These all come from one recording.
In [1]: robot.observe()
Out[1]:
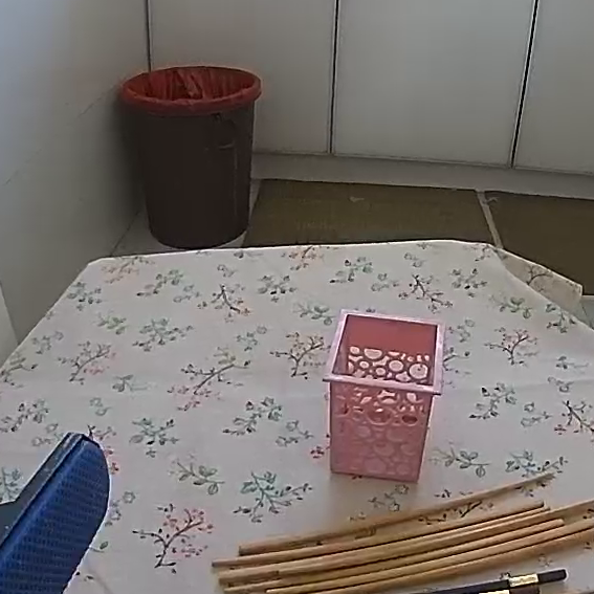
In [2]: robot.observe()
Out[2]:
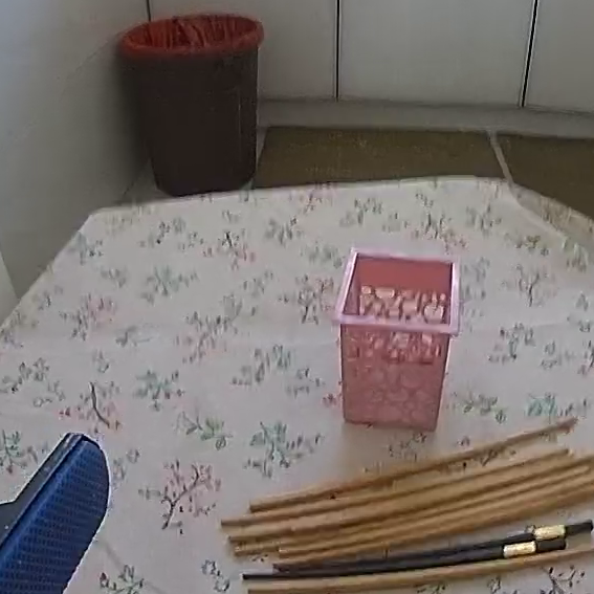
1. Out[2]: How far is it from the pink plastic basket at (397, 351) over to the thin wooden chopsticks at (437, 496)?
10.0 centimetres
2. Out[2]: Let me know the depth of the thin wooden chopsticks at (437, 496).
40.2 centimetres
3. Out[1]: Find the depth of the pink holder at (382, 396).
42.3 centimetres
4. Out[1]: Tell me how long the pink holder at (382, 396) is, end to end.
12.1 centimetres
